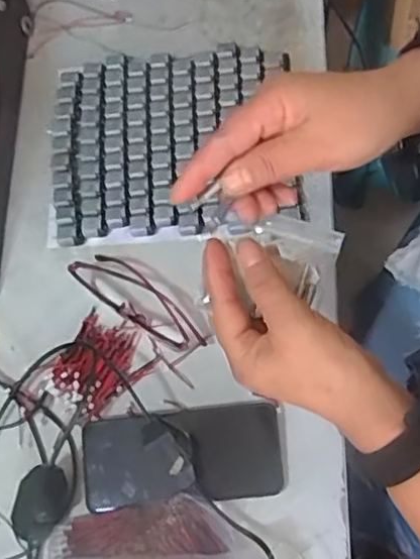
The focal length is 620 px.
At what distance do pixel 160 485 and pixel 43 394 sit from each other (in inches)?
5.46

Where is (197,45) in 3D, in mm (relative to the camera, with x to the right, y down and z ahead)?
(-10, -241, 695)

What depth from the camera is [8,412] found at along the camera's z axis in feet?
1.842

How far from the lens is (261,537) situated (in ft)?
1.618

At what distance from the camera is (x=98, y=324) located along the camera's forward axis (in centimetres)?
59.0

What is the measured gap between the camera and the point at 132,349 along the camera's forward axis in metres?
0.574

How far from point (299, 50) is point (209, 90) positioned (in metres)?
0.109

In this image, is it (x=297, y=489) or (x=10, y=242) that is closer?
(x=297, y=489)

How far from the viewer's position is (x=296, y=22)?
691mm

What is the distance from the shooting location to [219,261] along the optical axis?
14.48 inches

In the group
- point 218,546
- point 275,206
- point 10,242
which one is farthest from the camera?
point 10,242

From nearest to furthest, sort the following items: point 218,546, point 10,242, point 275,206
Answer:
point 275,206 → point 218,546 → point 10,242

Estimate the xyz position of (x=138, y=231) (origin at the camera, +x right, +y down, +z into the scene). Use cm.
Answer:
(-6.6, -4.2, 61.3)

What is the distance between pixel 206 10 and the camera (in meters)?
0.716

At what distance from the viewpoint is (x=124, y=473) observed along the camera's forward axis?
1.676 ft

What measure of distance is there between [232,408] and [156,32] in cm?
42.2

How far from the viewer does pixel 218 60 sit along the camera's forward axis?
671 mm

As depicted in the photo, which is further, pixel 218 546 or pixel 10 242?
pixel 10 242

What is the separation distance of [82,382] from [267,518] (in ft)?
0.654

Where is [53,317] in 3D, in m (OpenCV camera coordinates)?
(-0.145, 0.039, 0.600)

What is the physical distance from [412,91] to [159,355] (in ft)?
1.058

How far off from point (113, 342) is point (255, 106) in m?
0.303
